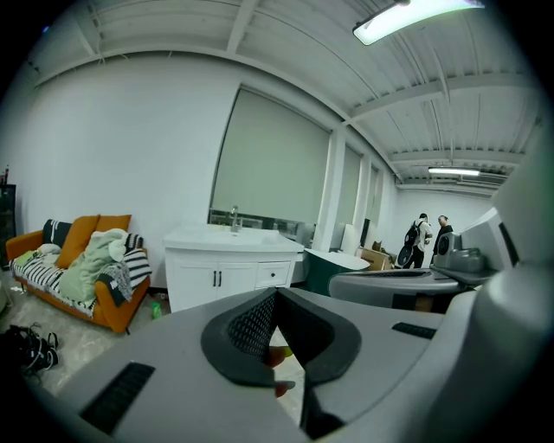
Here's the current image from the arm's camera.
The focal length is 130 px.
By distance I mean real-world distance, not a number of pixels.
How far do you reckon the spot at [263, 221] is from the spot at [199, 157]? Tell me briefly.
Straight line: 1.07 m.
How far do you reckon the spot at [386, 186] is from the spot at [374, 212]? Tell me briefly.
Straight line: 0.85 m.
How far do you reckon the spot at [186, 174] is from the spot at [376, 150]? Tell me briefly.
Straight line: 3.48 m.
how far away is the spot at [263, 221] from the camera in this shot
Answer in a sentence.
I'd estimate 1.74 m.
Compute the depth of the spot at [376, 150] in camera coordinates. Tell me briefly.
2.25 m, roughly.
Camera distance of the spot at [186, 174]? Tell me briefly.
Somewhere near 1.04 m.
